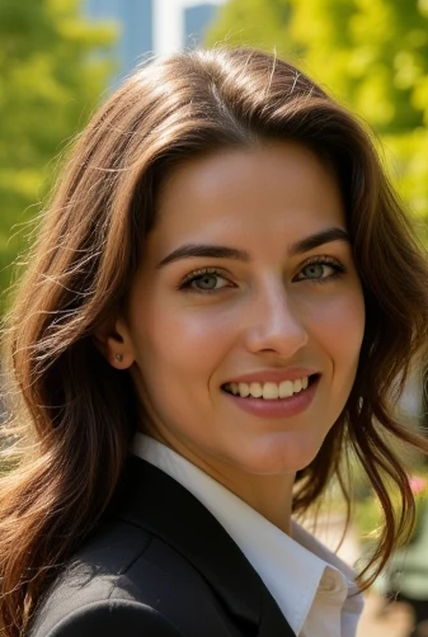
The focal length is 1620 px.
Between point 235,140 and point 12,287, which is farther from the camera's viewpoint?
point 12,287

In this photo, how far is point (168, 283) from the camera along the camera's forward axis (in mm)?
1838

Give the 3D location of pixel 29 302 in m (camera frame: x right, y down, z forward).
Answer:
(-0.23, -0.02, 1.99)

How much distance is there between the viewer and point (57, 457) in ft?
6.05

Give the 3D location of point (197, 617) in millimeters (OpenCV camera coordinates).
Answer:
(-16, 291, 1556)

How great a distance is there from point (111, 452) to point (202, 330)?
0.17m

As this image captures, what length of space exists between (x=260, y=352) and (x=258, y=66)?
1.26ft

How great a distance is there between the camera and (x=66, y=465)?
1819 millimetres

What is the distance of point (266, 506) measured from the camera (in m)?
1.99

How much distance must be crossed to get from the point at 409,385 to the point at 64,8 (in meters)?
35.3

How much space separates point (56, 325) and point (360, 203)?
41cm

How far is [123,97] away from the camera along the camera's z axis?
6.45ft

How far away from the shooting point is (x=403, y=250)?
84.7 inches

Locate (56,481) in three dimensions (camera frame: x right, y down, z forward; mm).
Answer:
(-177, 183, 1803)

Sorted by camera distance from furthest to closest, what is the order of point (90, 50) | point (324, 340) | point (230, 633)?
1. point (90, 50)
2. point (324, 340)
3. point (230, 633)

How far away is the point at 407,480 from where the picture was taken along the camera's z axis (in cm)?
234

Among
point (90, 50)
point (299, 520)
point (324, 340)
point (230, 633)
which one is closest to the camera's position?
point (230, 633)

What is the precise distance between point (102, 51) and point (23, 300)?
40.6m

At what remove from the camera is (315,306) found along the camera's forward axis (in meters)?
1.92

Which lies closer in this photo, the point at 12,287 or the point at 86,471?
the point at 86,471

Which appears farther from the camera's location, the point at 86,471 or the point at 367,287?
the point at 367,287

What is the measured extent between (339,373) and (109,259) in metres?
0.32

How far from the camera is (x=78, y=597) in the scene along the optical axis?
1547mm
